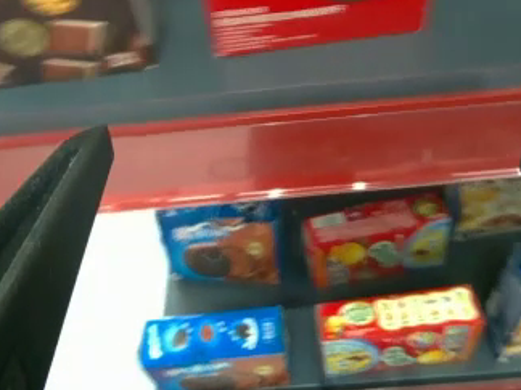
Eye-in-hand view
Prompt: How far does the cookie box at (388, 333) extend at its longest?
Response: 14.6 centimeters.

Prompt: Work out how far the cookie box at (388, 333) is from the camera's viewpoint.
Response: 47.4 centimeters.

